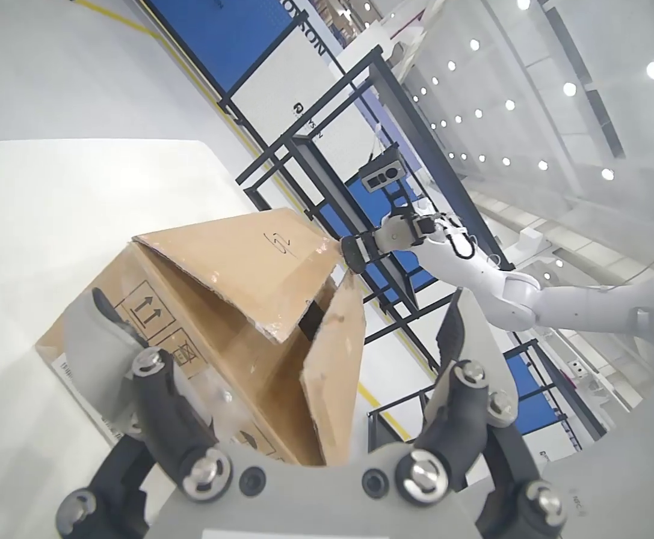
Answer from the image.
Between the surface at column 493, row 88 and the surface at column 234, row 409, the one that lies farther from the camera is the surface at column 493, row 88.
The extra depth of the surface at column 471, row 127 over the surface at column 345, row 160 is 2.76 metres.
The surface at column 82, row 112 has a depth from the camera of 1.32 metres.
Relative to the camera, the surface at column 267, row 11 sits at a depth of 2.54 metres.
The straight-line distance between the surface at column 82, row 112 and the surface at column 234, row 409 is 1.83 metres.
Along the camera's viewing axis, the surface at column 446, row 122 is 5.83 metres out.
